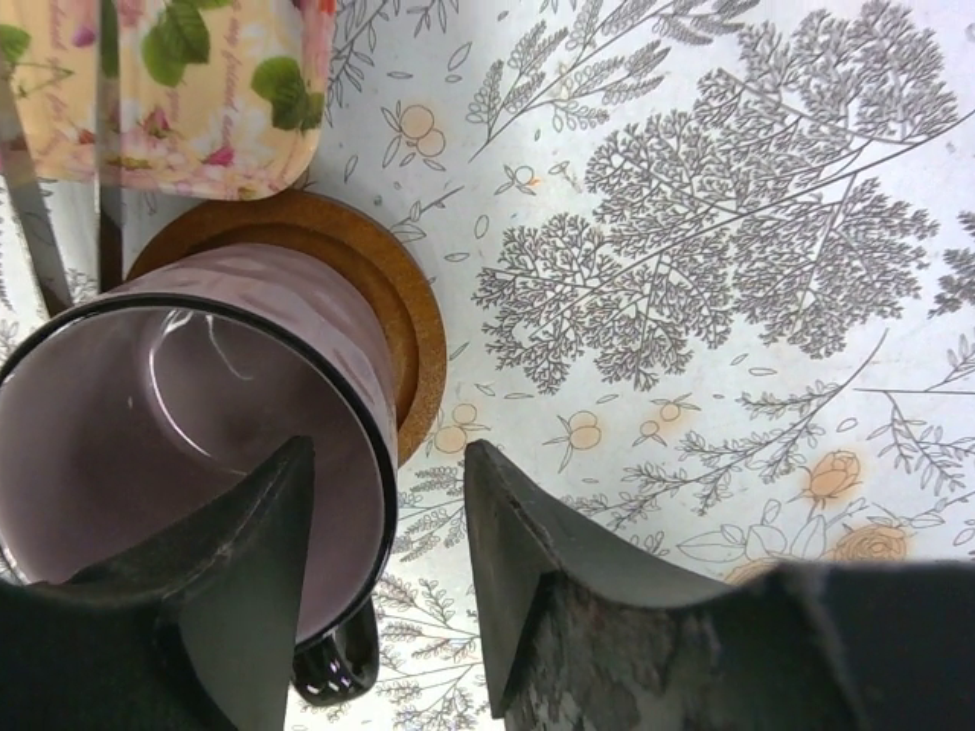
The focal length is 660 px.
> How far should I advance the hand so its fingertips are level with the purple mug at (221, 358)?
2 in
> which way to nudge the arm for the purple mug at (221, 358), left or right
left
